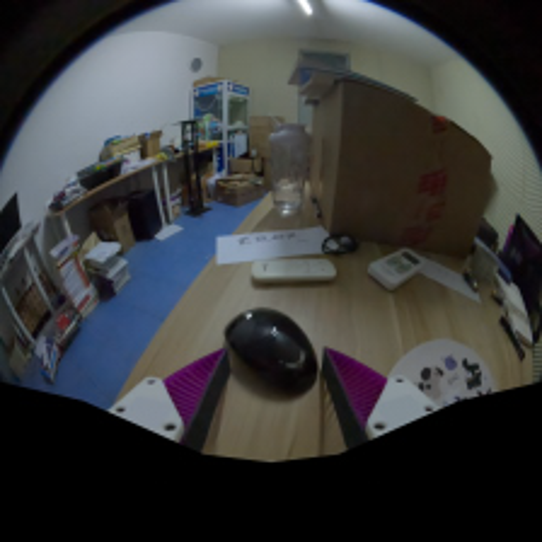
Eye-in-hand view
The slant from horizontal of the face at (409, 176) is 89 degrees.
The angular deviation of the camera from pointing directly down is 53 degrees.
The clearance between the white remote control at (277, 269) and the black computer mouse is 7.9 cm.
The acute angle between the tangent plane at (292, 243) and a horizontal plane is 1 degree.
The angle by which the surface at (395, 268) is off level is 3 degrees.
